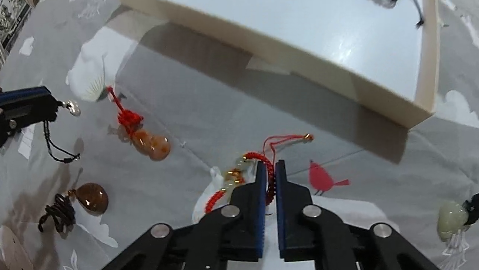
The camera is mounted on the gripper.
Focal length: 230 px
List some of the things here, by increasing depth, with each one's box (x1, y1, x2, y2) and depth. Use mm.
brown stone pendant: [68, 182, 108, 214]; 129 mm
orange stone pendant: [149, 135, 171, 161]; 150 mm
orange stone pendant: [131, 129, 151, 155]; 152 mm

